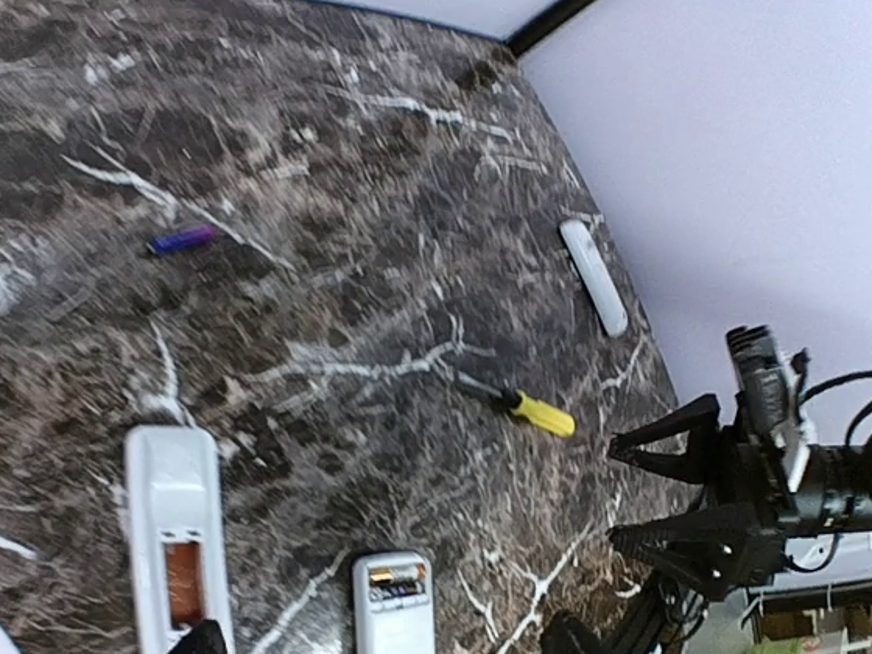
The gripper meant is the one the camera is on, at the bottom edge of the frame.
Question: How far is the longer remote at pixel (176, 542) laterally from where the fingertips are in centimeters? Format: JSON Positive means right.
Answer: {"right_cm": -10.2}

Question: Distance from the end of the fingers to the wider remote at pixel (394, 640), please. Measure in centimeters. Format: JSON
Answer: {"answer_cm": 24.1}

Question: Along the tool's pointing axis, how far past the tip is the longer remote at pixel (176, 542) in centimeters? Format: JSON
Answer: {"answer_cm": 12.5}

